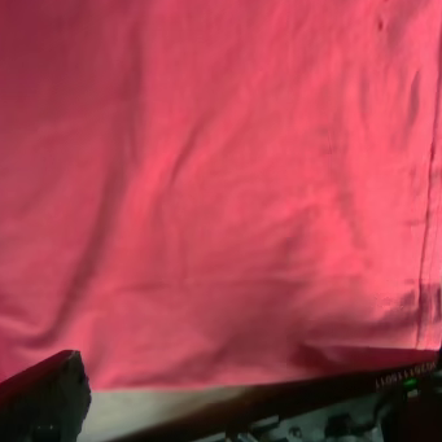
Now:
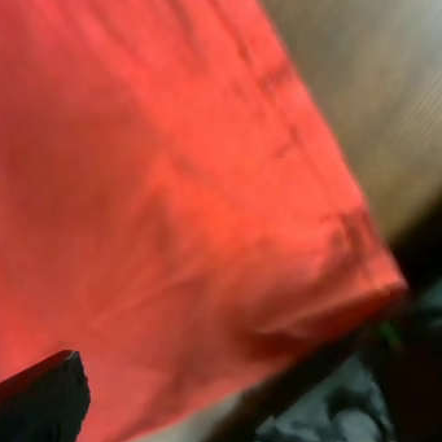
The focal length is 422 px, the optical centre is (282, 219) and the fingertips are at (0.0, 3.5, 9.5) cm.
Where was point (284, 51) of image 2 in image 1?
out of view
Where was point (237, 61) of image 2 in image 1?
[426, 154]
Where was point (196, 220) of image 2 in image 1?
[323, 240]
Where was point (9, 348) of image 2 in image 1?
[114, 269]
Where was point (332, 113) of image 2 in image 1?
out of view
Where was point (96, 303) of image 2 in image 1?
[203, 266]
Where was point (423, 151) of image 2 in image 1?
out of view
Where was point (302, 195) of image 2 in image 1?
[406, 258]
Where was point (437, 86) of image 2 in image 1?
out of view
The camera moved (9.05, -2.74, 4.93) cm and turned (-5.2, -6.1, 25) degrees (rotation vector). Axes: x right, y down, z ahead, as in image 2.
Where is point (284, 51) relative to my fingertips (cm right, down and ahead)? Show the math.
In image 1: out of view, so can't triangulate
Depth ~ 16.3 cm
Right of the camera = (x - centre x) * depth / focal length = (284 - 282) * 16.3 / 422 = 0.1 cm
Down from the camera = (y - centre y) * depth / focal length = (51 - 219) * 16.3 / 422 = -6.5 cm
Offset = (right, down, depth) - fingertips = (0.1, -6.5, 16.3) - (0.0, 3.5, 9.5) = (0.1, -10.0, 6.8) cm
Would closing now pinch that exact spot? no
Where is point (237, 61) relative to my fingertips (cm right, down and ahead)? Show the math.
In image 1: (426, 154)
Lens distortion: small
With the camera's turn undone = (426, 154) rotated by (5.2, 6.1, -25) degrees = (428, 43)
Parallax in x = 428 - 237 = 191 px
Pixels from centre = 428 - 282 = 146 px
Depth = (focal length * move right - pixels from centre * move ahead) / parallax = (422 * 9.05 - 146 * 4.93) / 191 = (3819.1 - 719.78) / 191 = 3099.32 / 191 = 16.2 cm
Right of the camera = (x - centre x) * depth / focal length = (237 - 282) * 16.2 / 422 = -1.7 cm
Down from the camera = (y - centre y) * depth / focal length = (61 - 219) * 16.2 / 422 = -6.1 cm
Offset = (right, down, depth) - fingertips = (-1.7, -6.1, 16.2) - (0.0, 3.5, 9.5) = (-1.7, -9.6, 6.7) cm
Would closing now pinch that exact spot? no
